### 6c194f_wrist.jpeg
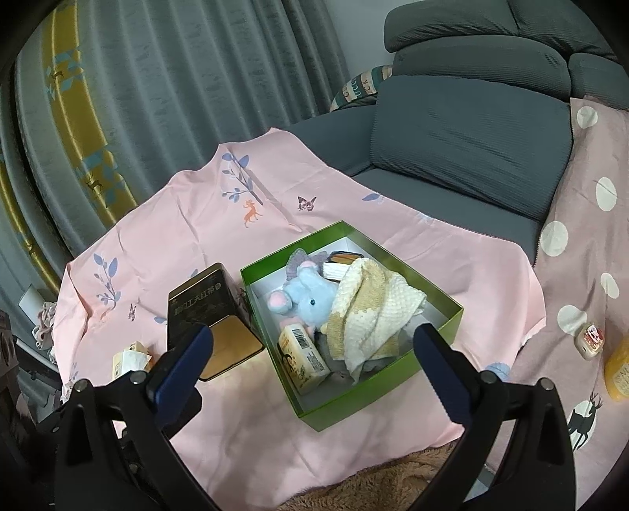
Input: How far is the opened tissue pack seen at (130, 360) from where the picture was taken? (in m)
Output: 0.317 metres.
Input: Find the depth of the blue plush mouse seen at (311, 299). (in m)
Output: 0.285 metres.
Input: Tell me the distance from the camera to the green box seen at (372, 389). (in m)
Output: 0.209 metres.
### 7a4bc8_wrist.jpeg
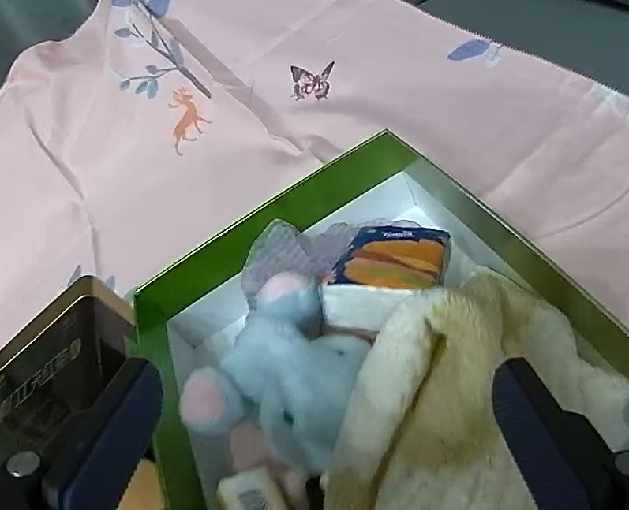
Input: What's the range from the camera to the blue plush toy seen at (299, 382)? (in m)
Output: 0.183 metres.
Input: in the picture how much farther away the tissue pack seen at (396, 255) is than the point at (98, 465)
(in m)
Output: 0.149 metres.
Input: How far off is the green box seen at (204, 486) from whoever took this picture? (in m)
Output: 0.219 metres.
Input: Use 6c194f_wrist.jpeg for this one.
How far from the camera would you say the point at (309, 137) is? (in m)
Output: 0.778 metres.
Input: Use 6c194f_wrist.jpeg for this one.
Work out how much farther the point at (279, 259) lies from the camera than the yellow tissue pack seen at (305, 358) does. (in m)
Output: 0.166 metres.
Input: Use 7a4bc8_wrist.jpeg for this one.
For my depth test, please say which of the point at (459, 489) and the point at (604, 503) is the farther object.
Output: The point at (459, 489).
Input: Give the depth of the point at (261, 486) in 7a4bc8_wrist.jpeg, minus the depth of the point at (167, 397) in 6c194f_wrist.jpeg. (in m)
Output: 0.127 metres.
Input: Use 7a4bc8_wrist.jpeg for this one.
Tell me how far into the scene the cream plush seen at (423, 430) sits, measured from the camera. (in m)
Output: 0.151 metres.
